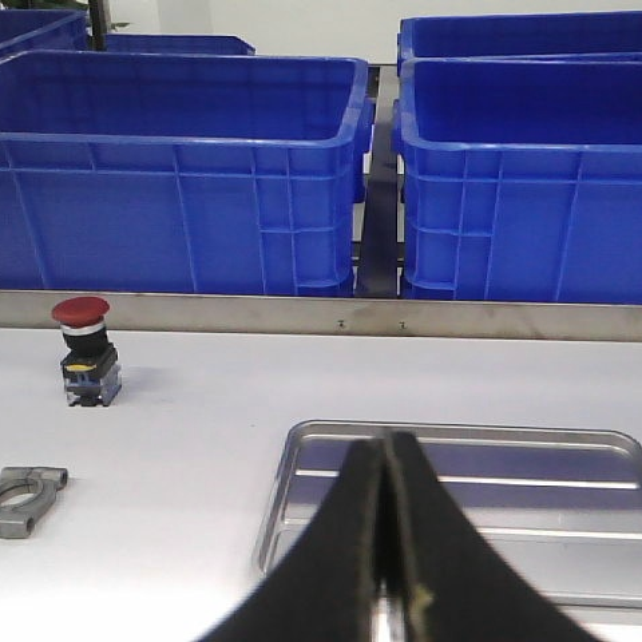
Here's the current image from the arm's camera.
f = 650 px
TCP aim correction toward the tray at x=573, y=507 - Right: 11.5 centimeters, down: 17.5 centimeters.
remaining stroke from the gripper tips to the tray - 22.1 centimeters.
